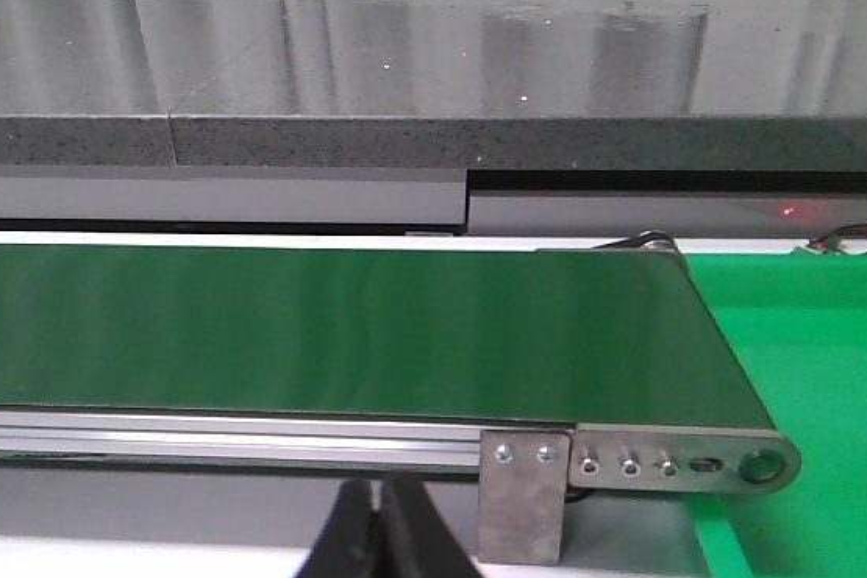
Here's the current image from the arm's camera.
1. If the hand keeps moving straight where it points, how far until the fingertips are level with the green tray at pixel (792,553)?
17.0 cm
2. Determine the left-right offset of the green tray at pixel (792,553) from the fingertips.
Right: 16.9 cm
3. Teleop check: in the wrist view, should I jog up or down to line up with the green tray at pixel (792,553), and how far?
Down: 13.0 cm
